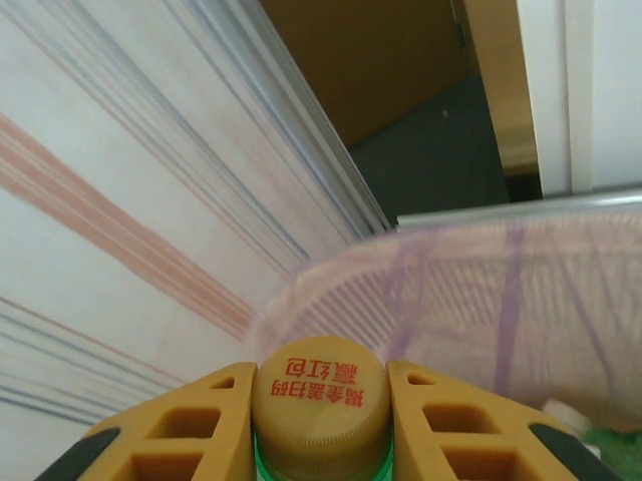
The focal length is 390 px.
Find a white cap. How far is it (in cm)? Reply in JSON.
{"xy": [576, 421], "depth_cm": 29.4}
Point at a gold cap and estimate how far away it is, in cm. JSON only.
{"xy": [322, 388], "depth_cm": 7.6}
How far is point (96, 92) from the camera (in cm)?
27.8
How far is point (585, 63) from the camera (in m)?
0.426
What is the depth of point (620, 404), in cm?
28.1
